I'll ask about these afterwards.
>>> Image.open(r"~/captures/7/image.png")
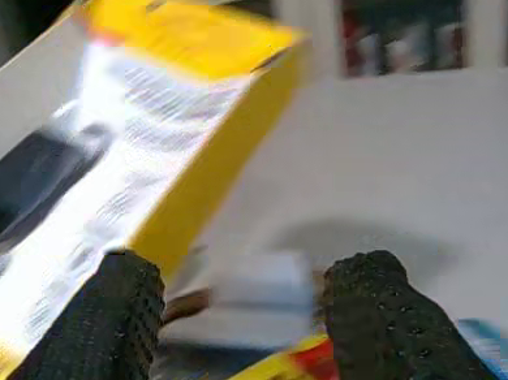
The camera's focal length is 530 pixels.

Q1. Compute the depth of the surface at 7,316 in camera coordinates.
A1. 0.172 m

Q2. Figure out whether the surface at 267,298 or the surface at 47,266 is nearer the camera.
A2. The surface at 47,266

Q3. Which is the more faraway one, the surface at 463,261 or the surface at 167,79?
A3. The surface at 463,261

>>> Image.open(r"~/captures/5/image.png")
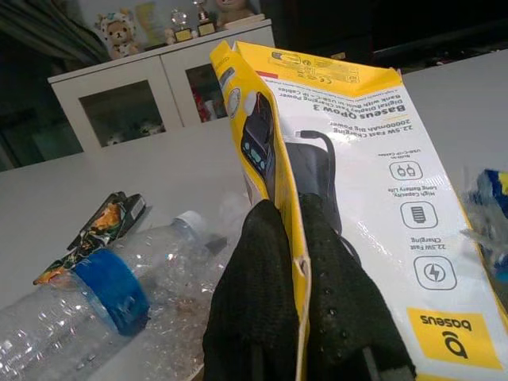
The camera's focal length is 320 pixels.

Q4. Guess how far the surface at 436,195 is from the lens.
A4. 0.131 m

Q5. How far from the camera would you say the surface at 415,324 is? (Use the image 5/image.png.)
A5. 0.093 m

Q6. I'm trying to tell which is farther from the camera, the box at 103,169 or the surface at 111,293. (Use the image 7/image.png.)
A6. The box at 103,169

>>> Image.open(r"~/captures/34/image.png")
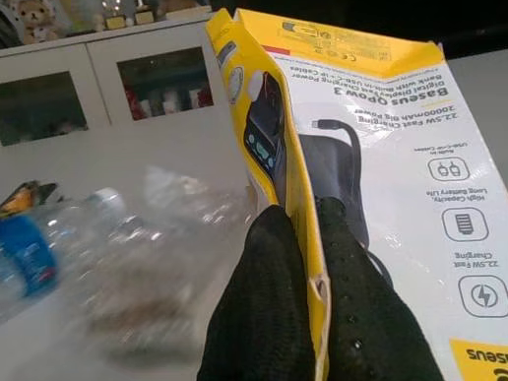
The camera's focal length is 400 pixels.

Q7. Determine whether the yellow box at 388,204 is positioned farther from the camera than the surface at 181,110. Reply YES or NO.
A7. NO

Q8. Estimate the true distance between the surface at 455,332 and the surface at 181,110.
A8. 1.216 m

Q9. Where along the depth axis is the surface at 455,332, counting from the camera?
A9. 0.100 m

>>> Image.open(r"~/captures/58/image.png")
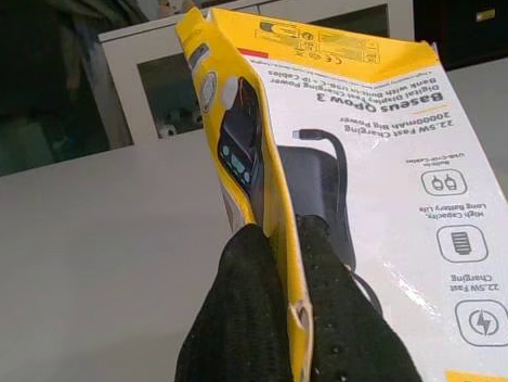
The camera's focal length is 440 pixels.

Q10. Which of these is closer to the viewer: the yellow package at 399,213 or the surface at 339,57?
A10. The yellow package at 399,213

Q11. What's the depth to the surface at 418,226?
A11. 0.133 m

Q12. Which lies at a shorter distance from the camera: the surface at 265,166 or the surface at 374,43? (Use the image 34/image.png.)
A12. The surface at 265,166

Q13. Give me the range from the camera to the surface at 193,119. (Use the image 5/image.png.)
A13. 1.111 m

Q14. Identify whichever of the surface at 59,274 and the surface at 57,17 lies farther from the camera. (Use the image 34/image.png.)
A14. The surface at 57,17

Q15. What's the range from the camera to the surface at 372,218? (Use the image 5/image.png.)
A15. 0.121 m

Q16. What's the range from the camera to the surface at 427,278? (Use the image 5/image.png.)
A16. 0.106 m

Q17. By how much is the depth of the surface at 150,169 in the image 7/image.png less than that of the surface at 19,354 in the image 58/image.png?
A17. 0.059 m

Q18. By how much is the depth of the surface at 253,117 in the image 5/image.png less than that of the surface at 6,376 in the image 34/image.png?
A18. 0.077 m

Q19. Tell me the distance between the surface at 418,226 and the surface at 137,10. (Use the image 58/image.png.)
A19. 1.325 m

